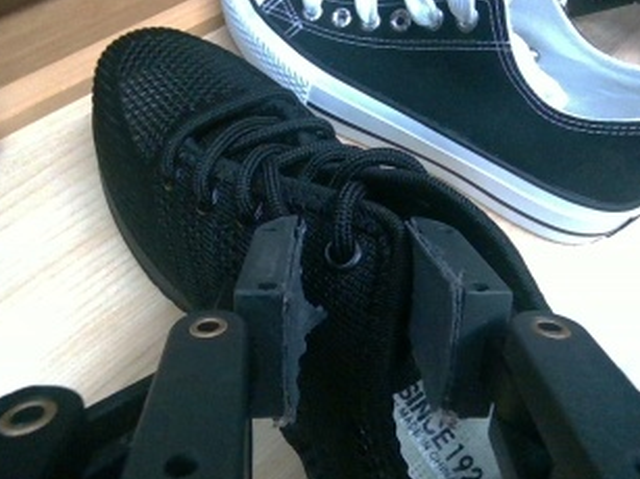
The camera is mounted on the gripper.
[request] Need the farther of the spot at pixel (278,59) and the spot at pixel (597,30) from the camera.
[reply] the spot at pixel (597,30)
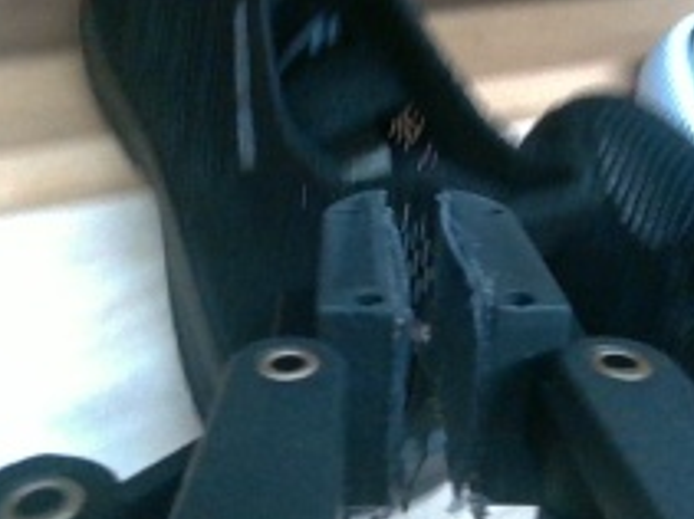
[request] Need the farther of the spot at pixel (74,21) and the spot at pixel (481,487) from the camera.
[reply] the spot at pixel (74,21)
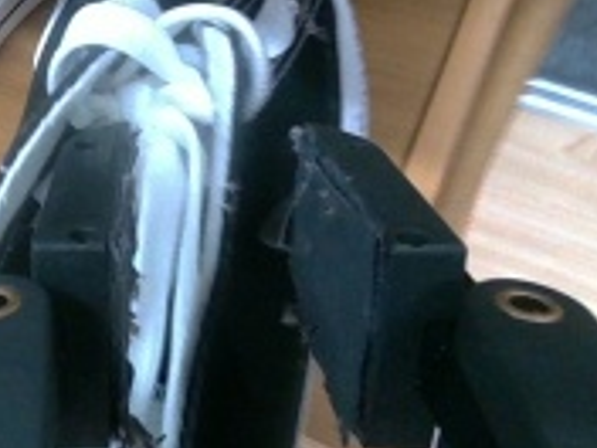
[request] Need the farther of the spot at pixel (25,62) and the spot at pixel (507,388) from the camera.
[reply] the spot at pixel (25,62)
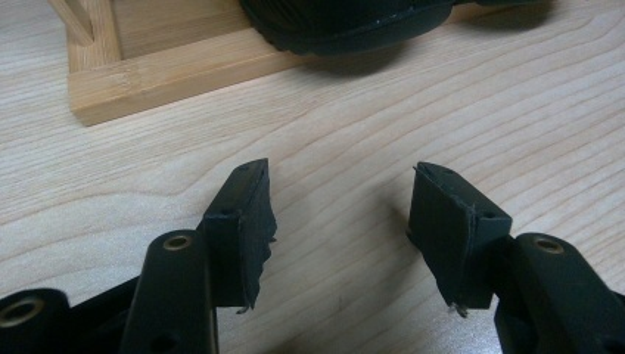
[request] Need the farther of the spot at pixel (208,247) and the spot at pixel (582,171) from the camera.
[reply] the spot at pixel (582,171)
